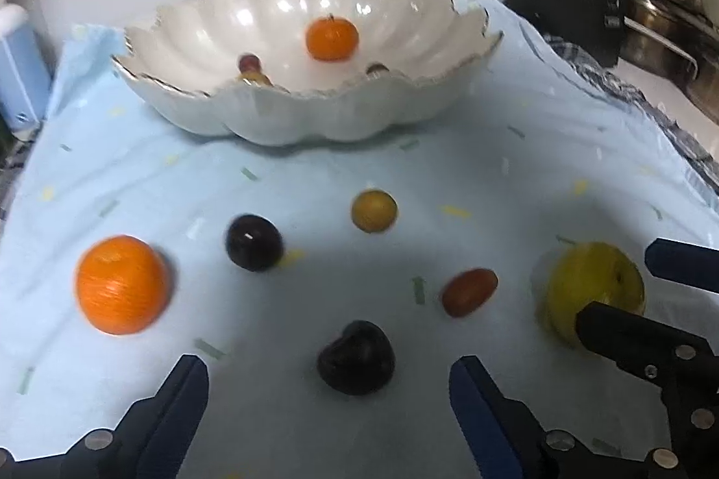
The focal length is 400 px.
If the photo were a map with north at the top, would the dark fruit located at (355, 364) be south of the dish soap bottle located at (16, 41)?
=> yes
If pixel size alone were used to judge real size, would that method overestimate or underestimate the dish soap bottle located at (16, 41) relative to the dark fruit located at (355, 364)?
=> underestimate
Suppose a hand passes sideways just in front of the lens, blocking the dish soap bottle located at (16, 41) earlier than the dark fruit located at (355, 364). From which side, left or right, did it enter?
=> left
Tracing a straight line with your finger from the dish soap bottle located at (16, 41) toward the dark fruit located at (355, 364), do you move left or right?
=> right
Flicking between left and right images of a stereo camera here, which would appear to jump less: the dish soap bottle located at (16, 41) or the dark fruit located at (355, 364)?
=> the dish soap bottle
